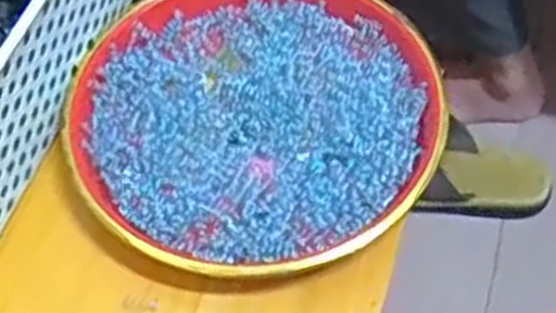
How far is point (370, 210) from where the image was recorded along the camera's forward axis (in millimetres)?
483

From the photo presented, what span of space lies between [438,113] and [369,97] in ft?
0.143

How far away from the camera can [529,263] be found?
1.077 m

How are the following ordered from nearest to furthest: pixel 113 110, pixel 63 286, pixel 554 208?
pixel 63 286 < pixel 113 110 < pixel 554 208

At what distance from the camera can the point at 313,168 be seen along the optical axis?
1.648ft

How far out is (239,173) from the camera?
19.91 inches

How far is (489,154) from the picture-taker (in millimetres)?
1080

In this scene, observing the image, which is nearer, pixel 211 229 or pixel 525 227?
pixel 211 229

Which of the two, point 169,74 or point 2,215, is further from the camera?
point 169,74

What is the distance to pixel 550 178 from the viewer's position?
107.6 centimetres

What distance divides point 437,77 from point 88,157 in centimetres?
21.0

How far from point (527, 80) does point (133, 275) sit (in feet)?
2.366

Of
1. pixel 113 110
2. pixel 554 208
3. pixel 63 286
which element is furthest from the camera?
pixel 554 208

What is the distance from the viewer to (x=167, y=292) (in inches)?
18.81

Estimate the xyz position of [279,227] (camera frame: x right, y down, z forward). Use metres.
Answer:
(0.001, 0.039, 0.480)

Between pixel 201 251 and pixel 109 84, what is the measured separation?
13.1 cm

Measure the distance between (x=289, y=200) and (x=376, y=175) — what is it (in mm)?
52

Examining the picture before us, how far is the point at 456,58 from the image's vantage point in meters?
1.059

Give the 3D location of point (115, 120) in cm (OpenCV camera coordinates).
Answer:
(-9.8, -2.2, 52.6)

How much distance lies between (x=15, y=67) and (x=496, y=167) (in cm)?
73.7

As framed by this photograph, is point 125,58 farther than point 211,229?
Yes

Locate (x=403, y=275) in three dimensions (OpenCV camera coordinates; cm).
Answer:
(15.9, 15.1, 110.1)

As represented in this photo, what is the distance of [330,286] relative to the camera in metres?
0.472
